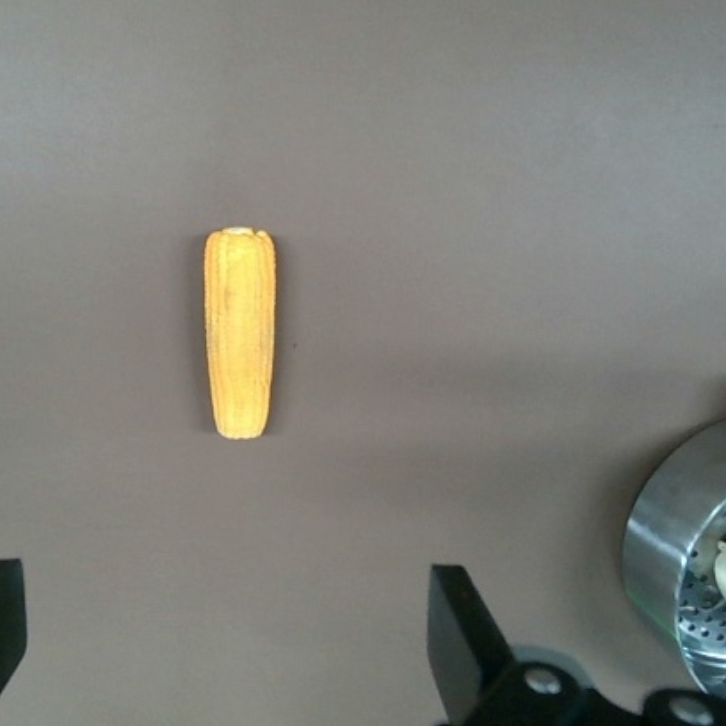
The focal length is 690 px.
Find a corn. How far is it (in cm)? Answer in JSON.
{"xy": [241, 255], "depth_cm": 47.9}
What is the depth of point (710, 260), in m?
0.535
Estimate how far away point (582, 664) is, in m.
0.596
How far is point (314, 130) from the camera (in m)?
0.506
